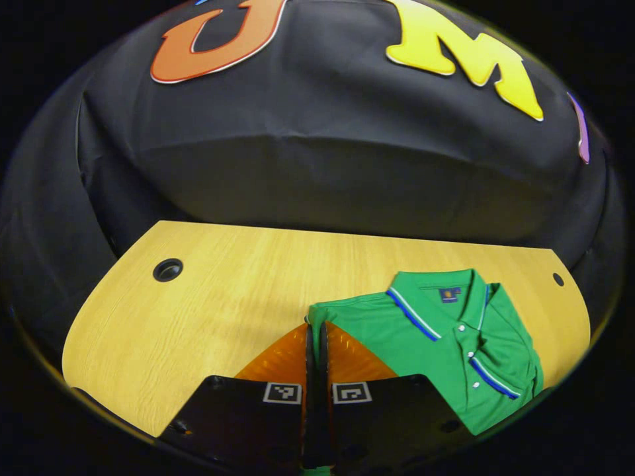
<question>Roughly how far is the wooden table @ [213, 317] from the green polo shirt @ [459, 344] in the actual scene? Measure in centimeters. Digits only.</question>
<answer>28.7</answer>
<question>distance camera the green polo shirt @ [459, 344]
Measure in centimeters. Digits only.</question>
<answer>17.4</answer>
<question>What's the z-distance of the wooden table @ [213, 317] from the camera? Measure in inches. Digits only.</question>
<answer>8.1</answer>
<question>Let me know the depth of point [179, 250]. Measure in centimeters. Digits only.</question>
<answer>29.6</answer>
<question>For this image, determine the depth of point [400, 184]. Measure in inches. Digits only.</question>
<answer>11.8</answer>
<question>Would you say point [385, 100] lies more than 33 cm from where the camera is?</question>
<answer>nope</answer>
